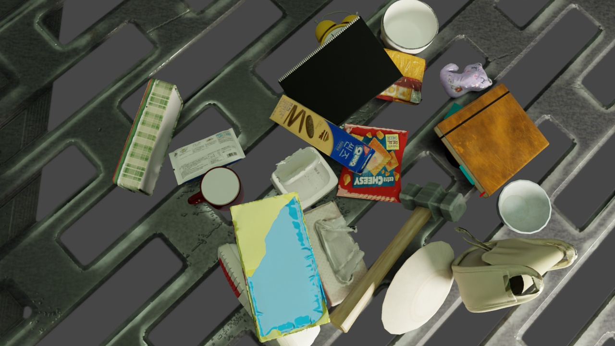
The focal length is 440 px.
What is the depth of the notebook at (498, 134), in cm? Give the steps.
Opposite edges: (465, 105), (516, 173)
Actual size ~ 16.8 cm
Size in the image = sqrt((516 - 465)**2 + (173 - 105)**2) = 85 px
Distance = focal length * actual size / size in the image = 440 * 16.8 / 85 = 87.0 cm
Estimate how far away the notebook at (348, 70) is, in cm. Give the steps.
Opposite edges: (285, 95), (371, 30)
Actual size ~ 21.3 cm
Size in the image = sqrt((371 - 285)**2 + (95 - 30)**2) = 108 px
Distance = focal length * actual size / size in the image = 440 * 21.3 / 108 = 86.8 cm
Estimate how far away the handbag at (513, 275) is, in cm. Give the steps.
Opposite edges: (455, 230), (572, 245)
Actual size ~ 20.1 cm
Size in the image = sqrt((572 - 455)**2 + (245 - 230)**2) = 118 px
Distance = focal length * actual size / size in the image = 440 * 20.1 / 118 = 74.9 cm
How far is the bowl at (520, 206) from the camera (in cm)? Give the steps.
Opposite edges: (496, 205), (551, 205)
Actual size ~ 10.9 cm
Size in the image = 551 - 496 = 55 px
Distance = focal length * actual size / size in the image = 440 * 10.9 / 55 = 87.2 cm
